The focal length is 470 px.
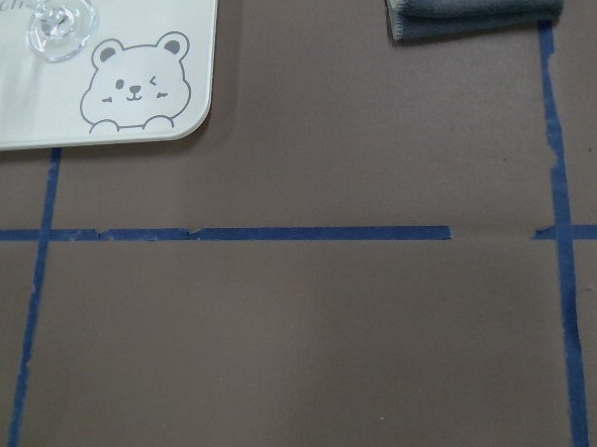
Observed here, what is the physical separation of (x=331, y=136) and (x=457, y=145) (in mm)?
92

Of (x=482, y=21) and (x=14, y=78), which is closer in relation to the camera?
(x=482, y=21)

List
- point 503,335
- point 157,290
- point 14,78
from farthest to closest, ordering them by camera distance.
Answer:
point 14,78
point 157,290
point 503,335

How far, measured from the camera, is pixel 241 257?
353mm

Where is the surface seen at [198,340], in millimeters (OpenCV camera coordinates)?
(-74, 87, 346)

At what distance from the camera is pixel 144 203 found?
0.379 metres

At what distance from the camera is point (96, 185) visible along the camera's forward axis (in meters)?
0.391

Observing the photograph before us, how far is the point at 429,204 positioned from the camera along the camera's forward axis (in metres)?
0.334

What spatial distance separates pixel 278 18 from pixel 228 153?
0.124m

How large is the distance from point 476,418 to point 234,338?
0.170m

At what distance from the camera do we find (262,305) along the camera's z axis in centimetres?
34.3

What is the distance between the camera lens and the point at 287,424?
322mm

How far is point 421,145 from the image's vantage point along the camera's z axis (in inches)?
13.54

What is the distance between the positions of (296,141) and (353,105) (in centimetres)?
5.2

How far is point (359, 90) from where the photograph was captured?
0.363 m

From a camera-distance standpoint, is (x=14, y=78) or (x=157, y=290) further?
(x=14, y=78)

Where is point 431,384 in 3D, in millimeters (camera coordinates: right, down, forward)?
(88, 107, 310)

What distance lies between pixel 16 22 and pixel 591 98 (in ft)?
1.652

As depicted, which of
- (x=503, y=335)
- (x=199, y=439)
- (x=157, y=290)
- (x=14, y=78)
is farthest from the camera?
(x=14, y=78)

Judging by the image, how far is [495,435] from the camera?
0.296 meters

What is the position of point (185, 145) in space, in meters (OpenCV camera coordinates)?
(-0.093, -0.064, 0.382)

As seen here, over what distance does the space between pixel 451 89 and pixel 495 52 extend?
43mm

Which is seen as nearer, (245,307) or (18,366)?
(245,307)
